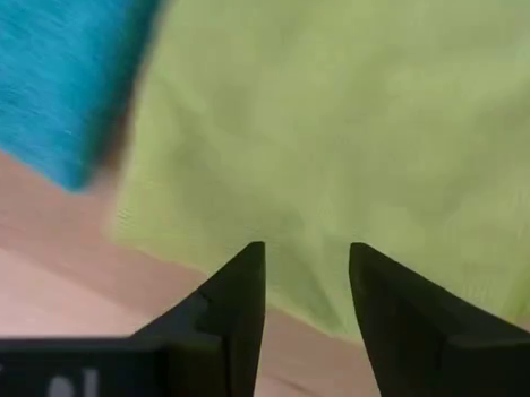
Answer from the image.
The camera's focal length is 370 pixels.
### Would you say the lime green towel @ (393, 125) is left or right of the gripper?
Right!

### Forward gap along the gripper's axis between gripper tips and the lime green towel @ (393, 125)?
About 3.5 centimeters, forward only.

